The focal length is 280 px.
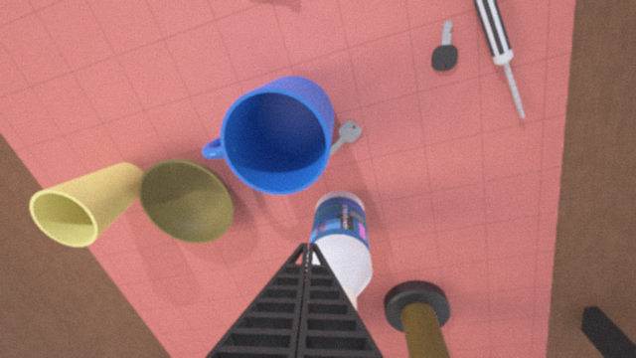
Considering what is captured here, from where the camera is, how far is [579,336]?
5.460ft

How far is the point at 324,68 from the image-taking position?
10.88 inches

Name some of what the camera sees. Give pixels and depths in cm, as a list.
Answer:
- cup [93,196]: 27.2 cm
- bowl [187,200]: 35.3 cm
- mug [277,135]: 30.6 cm
- bottle [343,240]: 24.7 cm
- screwdriver [498,42]: 24.1 cm
- key [347,134]: 30.0 cm

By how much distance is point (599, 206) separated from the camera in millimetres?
1299

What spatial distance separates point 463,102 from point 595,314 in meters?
2.021

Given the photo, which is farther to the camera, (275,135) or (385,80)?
(275,135)

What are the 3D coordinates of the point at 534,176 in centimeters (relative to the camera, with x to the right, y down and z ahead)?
(24.0, -0.3, 30.6)

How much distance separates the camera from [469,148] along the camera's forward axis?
0.980 feet

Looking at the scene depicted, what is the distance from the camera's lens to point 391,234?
354 millimetres

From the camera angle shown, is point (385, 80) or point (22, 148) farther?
point (22, 148)

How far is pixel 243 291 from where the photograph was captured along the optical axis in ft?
1.382

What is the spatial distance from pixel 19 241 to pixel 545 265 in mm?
2557

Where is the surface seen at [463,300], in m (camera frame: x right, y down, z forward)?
(0.207, 0.173, 0.392)

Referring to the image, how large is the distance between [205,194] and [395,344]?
376 mm

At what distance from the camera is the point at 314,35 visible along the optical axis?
264 millimetres

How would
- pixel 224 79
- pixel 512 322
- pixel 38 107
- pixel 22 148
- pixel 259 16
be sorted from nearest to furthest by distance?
pixel 259 16 → pixel 224 79 → pixel 38 107 → pixel 22 148 → pixel 512 322

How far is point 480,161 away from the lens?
0.997 feet

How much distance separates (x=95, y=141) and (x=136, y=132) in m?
0.057
